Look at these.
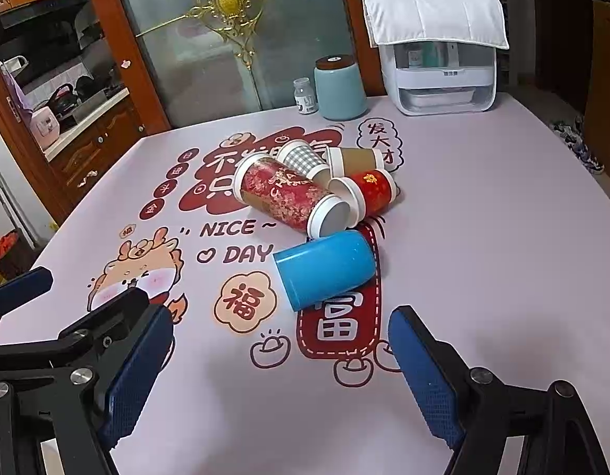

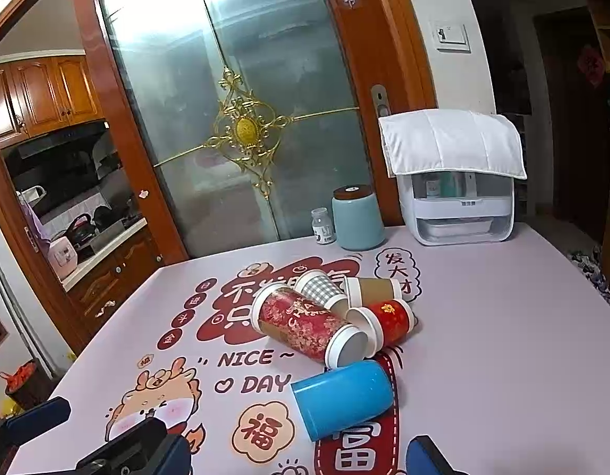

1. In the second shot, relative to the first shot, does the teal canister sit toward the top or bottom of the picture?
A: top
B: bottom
B
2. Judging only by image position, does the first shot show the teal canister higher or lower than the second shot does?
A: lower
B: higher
B
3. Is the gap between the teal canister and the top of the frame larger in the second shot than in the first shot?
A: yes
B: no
A
